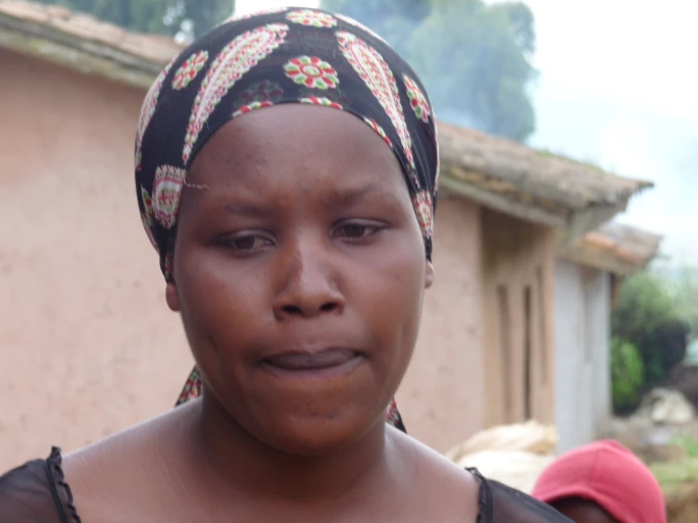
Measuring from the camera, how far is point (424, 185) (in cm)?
169

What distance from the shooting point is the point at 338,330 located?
4.85ft

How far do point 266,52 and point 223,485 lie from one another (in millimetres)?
676

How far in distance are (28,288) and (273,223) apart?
5.06m

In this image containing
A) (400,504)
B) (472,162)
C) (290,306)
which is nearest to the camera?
(290,306)

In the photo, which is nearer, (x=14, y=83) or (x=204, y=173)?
(x=204, y=173)

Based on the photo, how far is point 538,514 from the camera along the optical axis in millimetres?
1806

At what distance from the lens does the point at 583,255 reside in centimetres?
1116

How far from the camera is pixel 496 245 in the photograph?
20.6ft

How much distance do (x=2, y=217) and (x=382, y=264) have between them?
510cm

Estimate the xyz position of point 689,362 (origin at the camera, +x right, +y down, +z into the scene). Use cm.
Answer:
(642, 191, 1997)

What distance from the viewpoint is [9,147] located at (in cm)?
619

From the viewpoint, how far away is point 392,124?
1.60 meters

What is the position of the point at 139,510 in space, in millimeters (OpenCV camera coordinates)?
(-324, 384, 1635)

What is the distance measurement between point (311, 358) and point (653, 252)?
11.9m

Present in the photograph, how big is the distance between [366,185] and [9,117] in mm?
5090

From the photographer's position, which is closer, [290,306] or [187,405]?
[290,306]

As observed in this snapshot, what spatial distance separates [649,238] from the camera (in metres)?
13.8

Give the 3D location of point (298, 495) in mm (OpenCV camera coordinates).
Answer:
(-79, 369, 1665)

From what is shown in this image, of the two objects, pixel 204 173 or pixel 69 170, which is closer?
pixel 204 173

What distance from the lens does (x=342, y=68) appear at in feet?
5.20

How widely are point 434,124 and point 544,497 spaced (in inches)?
64.2

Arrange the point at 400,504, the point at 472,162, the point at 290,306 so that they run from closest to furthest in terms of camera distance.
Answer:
the point at 290,306 → the point at 400,504 → the point at 472,162
